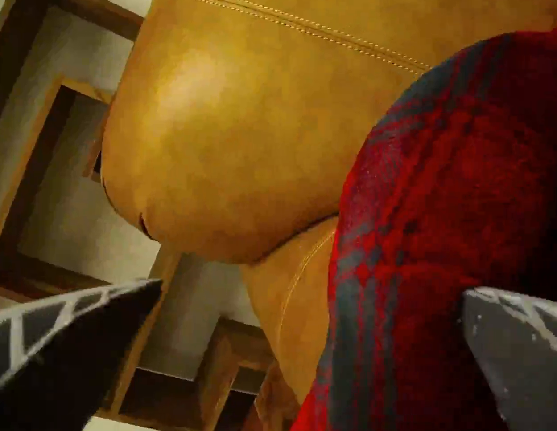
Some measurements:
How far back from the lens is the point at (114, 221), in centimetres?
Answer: About 146.4 cm.
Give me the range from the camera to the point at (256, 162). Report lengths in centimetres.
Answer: About 45.7 cm.
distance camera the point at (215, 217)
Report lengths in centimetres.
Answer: About 49.6 cm.
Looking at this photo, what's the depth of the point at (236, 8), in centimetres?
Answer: About 43.3 cm.
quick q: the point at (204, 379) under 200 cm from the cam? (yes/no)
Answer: Yes.
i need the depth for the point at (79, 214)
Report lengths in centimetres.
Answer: About 142.0 cm.
